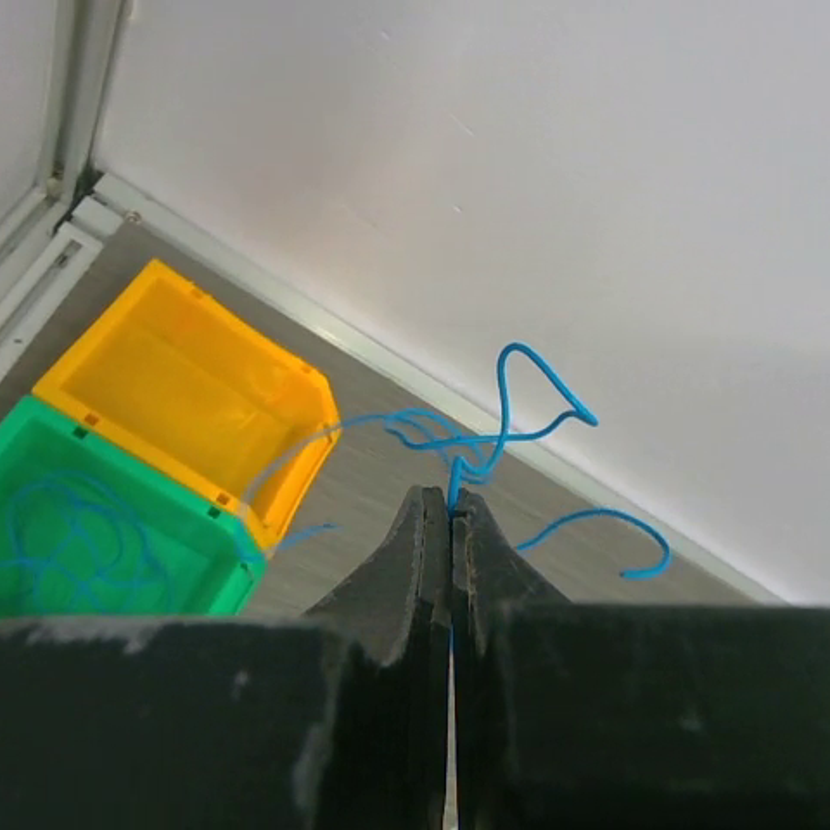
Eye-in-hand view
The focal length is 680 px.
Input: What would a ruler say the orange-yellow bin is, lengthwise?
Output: 17.9 cm
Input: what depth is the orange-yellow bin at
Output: 50.4 cm
